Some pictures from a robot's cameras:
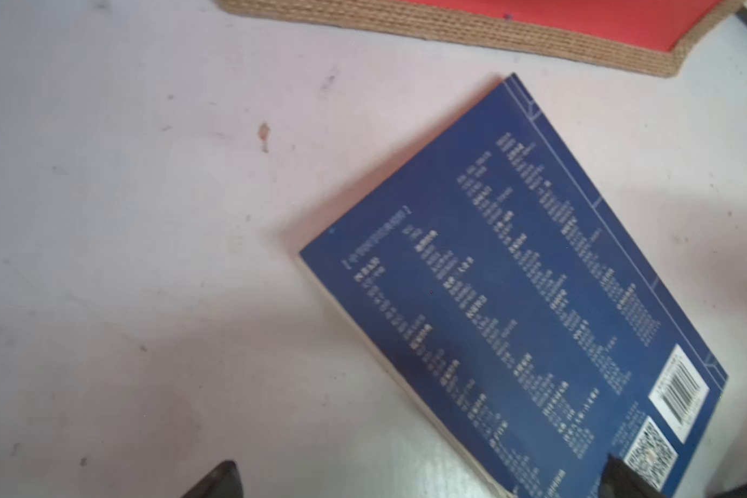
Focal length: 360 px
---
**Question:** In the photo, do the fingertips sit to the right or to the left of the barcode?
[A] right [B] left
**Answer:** B

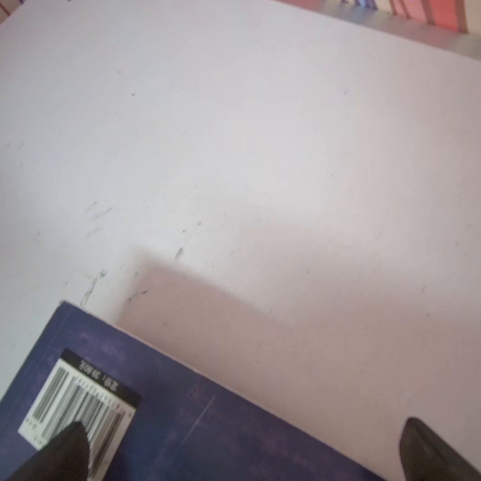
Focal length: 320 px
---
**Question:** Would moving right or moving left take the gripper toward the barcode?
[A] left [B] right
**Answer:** A

